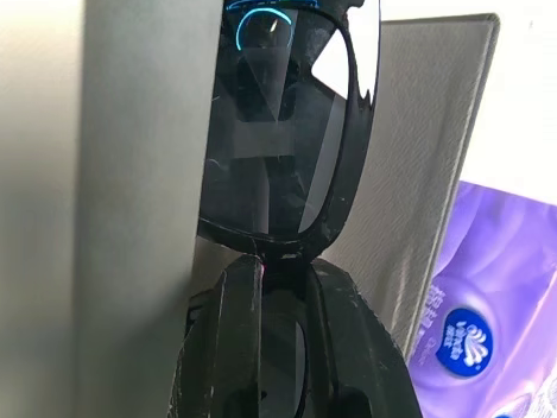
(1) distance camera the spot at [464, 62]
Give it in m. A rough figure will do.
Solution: Approximately 0.12 meters.
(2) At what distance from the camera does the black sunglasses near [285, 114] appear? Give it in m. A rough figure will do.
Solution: Approximately 0.11 meters.
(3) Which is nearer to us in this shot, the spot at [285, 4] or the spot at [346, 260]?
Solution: The spot at [285, 4].
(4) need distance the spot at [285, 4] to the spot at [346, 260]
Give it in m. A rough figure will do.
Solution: Approximately 0.08 meters.
